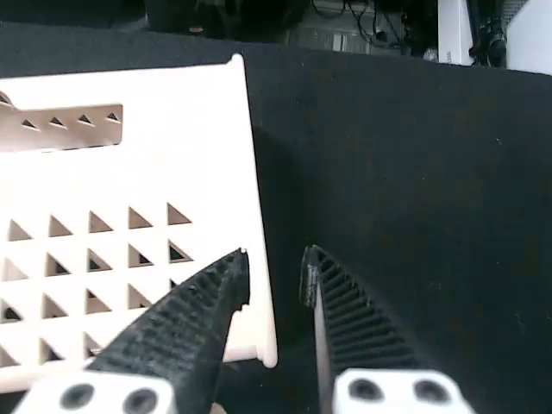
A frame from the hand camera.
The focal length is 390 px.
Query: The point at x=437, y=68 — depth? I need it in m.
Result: 0.243 m.
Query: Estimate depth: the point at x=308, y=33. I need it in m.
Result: 0.824 m.
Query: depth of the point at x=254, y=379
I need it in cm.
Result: 20.2 cm.
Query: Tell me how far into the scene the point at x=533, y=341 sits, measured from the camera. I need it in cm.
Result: 20.4 cm.
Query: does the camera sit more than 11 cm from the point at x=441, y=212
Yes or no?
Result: Yes.
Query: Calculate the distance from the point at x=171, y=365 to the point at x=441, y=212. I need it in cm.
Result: 18.2 cm.
